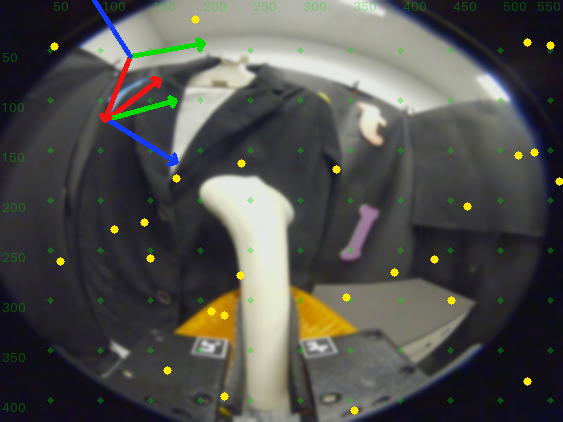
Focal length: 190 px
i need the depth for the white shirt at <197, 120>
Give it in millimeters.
approximately 206 mm

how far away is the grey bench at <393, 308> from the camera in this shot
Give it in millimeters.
approximately 318 mm

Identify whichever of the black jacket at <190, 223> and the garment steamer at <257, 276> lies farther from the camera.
the black jacket

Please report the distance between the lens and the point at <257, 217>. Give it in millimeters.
approximately 132 mm

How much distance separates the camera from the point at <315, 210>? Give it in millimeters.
approximately 239 mm

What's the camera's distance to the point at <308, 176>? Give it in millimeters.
approximately 236 mm

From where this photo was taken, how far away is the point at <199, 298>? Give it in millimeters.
approximately 181 mm

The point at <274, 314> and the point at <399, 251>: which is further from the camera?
the point at <399, 251>

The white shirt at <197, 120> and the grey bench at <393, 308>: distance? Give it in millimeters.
approximately 551 mm

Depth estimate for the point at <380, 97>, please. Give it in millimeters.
approximately 823 mm

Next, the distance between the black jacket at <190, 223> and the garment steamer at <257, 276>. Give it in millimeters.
approximately 120 mm

